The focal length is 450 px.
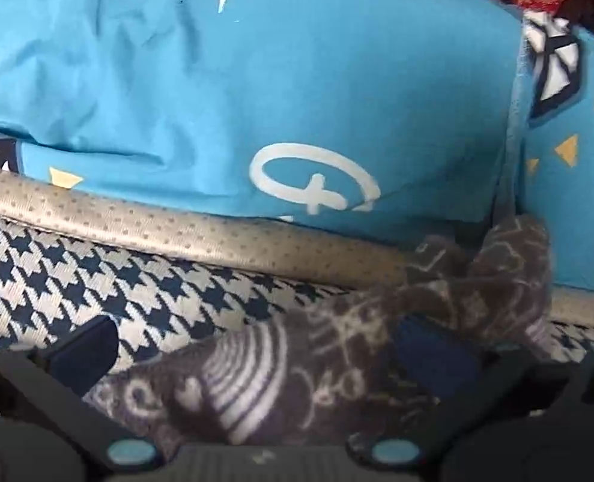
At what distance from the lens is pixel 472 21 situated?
22.4 centimetres

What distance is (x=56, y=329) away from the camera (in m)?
0.21

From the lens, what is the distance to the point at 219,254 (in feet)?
0.85

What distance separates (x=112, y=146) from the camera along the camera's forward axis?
0.830ft

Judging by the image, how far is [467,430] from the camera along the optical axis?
0.07 meters

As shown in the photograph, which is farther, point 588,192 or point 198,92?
point 588,192

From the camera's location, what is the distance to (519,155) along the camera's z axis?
0.828 feet

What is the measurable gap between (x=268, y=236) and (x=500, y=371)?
196 mm

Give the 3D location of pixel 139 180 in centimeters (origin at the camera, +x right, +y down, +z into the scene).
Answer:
(-9.5, -3.6, 25.9)

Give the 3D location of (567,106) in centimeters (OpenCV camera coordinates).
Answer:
(17.5, -8.2, 24.0)

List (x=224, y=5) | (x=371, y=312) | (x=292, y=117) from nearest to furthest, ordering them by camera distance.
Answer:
1. (x=371, y=312)
2. (x=224, y=5)
3. (x=292, y=117)

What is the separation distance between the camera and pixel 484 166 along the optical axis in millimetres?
258

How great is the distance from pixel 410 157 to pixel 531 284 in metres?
0.10

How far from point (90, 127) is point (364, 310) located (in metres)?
0.19

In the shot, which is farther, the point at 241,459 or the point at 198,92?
the point at 198,92

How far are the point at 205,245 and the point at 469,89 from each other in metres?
0.18

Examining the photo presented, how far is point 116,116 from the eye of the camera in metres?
0.24

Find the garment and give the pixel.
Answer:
(313,371)
